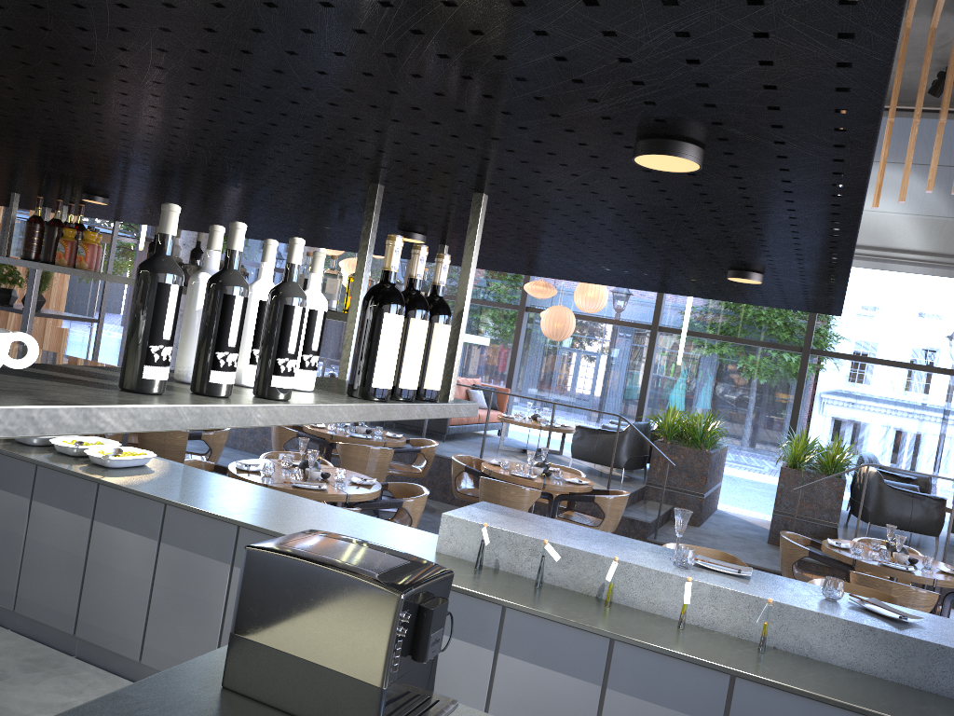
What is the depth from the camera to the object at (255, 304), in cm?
170.4
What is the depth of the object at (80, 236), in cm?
469.1
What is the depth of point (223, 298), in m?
1.406
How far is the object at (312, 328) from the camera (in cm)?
181.4
